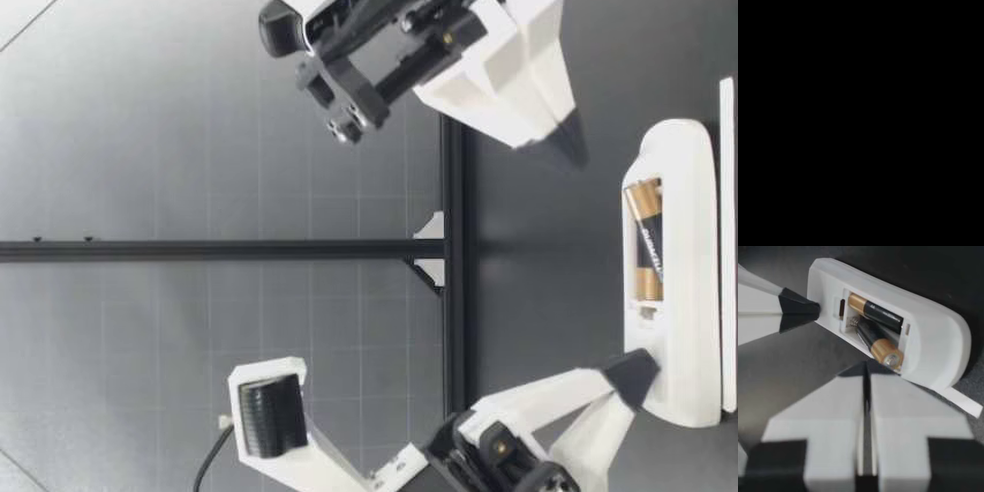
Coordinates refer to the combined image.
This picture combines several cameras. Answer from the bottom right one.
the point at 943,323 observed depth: 172 mm
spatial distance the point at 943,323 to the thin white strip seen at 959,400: 50 mm
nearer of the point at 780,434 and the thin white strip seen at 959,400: The point at 780,434
